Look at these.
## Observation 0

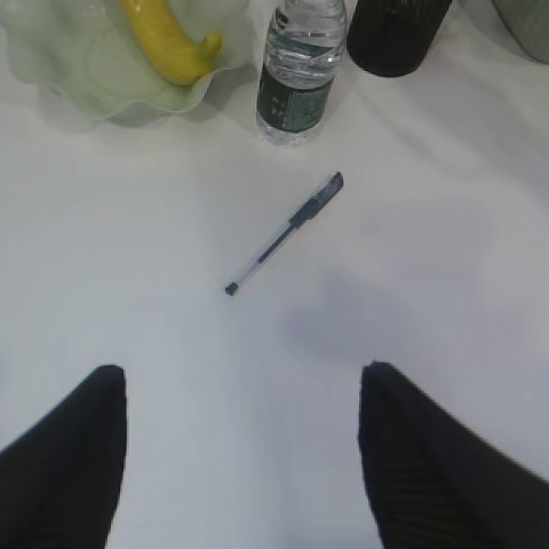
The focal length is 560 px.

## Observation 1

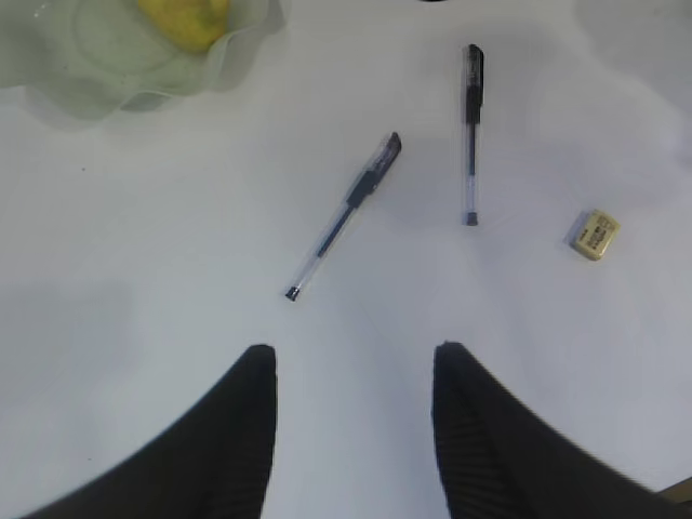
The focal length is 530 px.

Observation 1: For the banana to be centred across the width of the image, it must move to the right.
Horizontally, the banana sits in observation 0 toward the left.
